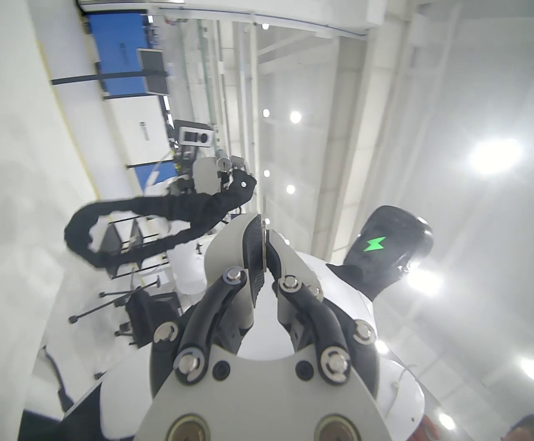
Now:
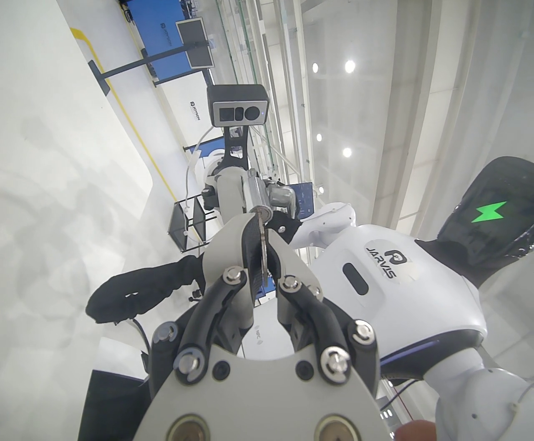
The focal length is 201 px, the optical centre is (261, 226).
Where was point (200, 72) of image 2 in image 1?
[155, 96]
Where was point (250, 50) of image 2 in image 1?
[208, 86]
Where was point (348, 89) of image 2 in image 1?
[292, 135]
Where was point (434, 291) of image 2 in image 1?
[334, 302]
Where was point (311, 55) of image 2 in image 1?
[263, 102]
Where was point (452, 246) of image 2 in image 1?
[353, 268]
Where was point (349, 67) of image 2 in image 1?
[295, 117]
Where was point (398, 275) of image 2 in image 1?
hidden
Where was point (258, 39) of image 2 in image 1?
[216, 77]
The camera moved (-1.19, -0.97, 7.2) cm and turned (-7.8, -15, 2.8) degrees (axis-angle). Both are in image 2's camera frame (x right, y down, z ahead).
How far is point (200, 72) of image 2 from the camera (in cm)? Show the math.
In image 1: (155, 96)
Lens distortion: too large to triangulate
Depth by eye ~ 302.1 cm
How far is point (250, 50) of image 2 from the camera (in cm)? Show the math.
In image 1: (208, 86)
Lens distortion: too large to triangulate
Depth by eye ~ 374.4 cm
